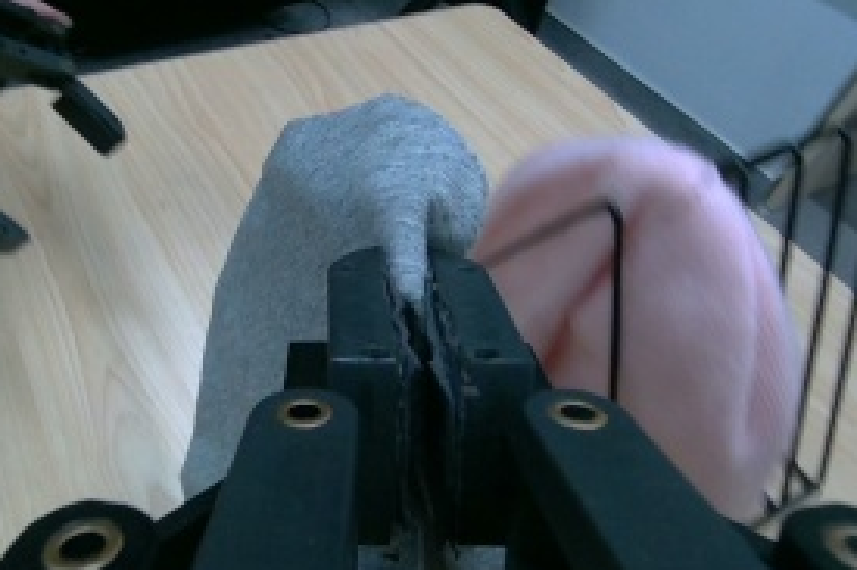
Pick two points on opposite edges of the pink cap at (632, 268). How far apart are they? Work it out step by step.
Physical span ≈ 13.5 cm
Opposite edges: (559, 148), (766, 488)
Span in the image = √((766 - 559)² + (488 - 148)²) = 398 px
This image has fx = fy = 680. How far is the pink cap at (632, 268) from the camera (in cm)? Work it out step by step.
Distance from the camera = focal length × physical span / span in the image = 680 × 13.5 / 398 = 23.1 cm
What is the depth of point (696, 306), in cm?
21.4
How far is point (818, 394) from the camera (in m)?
0.403
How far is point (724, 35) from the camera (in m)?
1.409
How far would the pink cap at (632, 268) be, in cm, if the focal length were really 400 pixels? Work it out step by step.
Distance from the camera = focal length × physical span / span in the image = 400 × 13.5 / 398 = 13.6 cm
